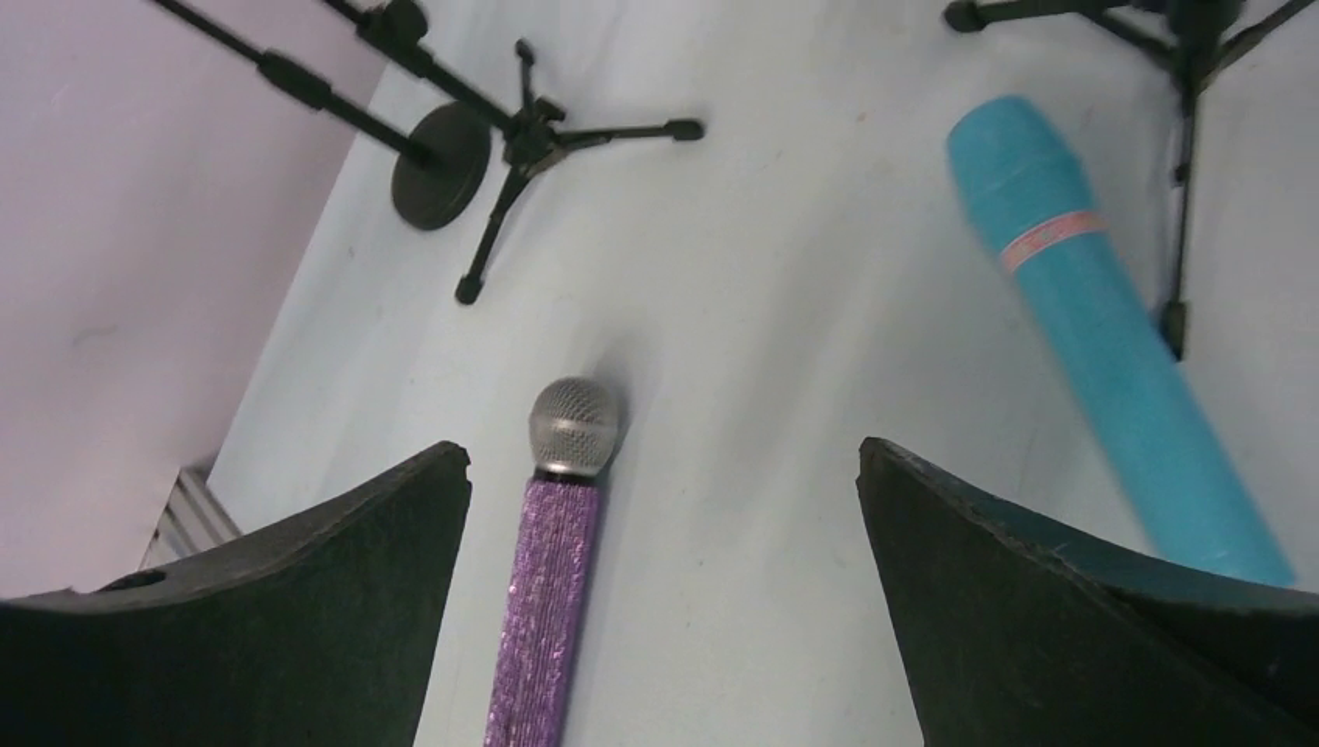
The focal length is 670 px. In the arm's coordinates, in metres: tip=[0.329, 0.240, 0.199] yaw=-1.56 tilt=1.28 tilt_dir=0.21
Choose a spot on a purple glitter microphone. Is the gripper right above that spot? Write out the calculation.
Purple glitter microphone: pixel (574, 411)
Spot straight below the gripper: (898, 530)
Offset right in the image ≈ -0.149 m
Offset up in the image ≈ 0.067 m
Image right, in the arm's axes = (cos(yaw), sin(yaw)) = (cos(-1.56), sin(-1.56)) = (0.011, -1.000)
Image up, in the arm's axes = (-sin(yaw), cos(yaw)) = (1.000, 0.011)
Move = offset right · image right + offset up · image up = -0.149 · (0.011, -1.000) + 0.067 · (1.000, 0.011) = (0.065, 0.150) m
Target = tip + move = (0.329, 0.240) + (0.065, 0.150) = (0.394, 0.390) m
Distance to move = √(0.065² + 0.150²) = 0.163 m
Lined up (within 0.02 m)? 0.163 ≥ 0.02, so no
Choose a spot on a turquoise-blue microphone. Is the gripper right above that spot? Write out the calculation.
Turquoise-blue microphone: pixel (1028, 201)
Spot straight below the gripper: (898, 530)
Offset right in the image ≈ 0.075 m
Offset up in the image ≈ 0.115 m
Image right, in the arm's axes = (cos(yaw), sin(yaw)) = (cos(-1.56), sin(-1.56)) = (0.011, -1.000)
Image up, in the arm's axes = (-sin(yaw), cos(yaw)) = (1.000, 0.011)
Move = offset right · image right + offset up · image up = 0.075 · (0.011, -1.000) + 0.115 · (1.000, 0.011) = (0.116, -0.074) m
Target = tip + move = (0.329, 0.240) + (0.116, -0.074) = (0.445, 0.166) m
Distance to move = √(0.116² + (-0.074)²) = 0.138 m
Lined up (within 0.02 m)? 0.138 ≥ 0.02, so no
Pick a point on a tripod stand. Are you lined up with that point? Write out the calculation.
Tripod stand: pixel (1196, 55)
Spot straight below the gripper: (898, 530)
Offset right in the image ≈ 0.138 m
Offset up in the image ≈ 0.161 m
Image right, in the arm's axes = (cos(yaw), sin(yaw)) = (cos(-1.56), sin(-1.56)) = (0.011, -1.000)
Image up, in the arm's axes = (-sin(yaw), cos(yaw)) = (1.000, 0.011)
Move = offset right · image right + offset up · image up = 0.138 · (0.011, -1.000) + 0.161 · (1.000, 0.011) = (0.163, -0.136) m
Target = tip + move = (0.329, 0.240) + (0.163, -0.136) = (0.492, 0.104) m
Distance to move = √(0.163² + (-0.136)²) = 0.212 m
Lined up (within 0.02 m)? 0.212 ≥ 0.02, so no
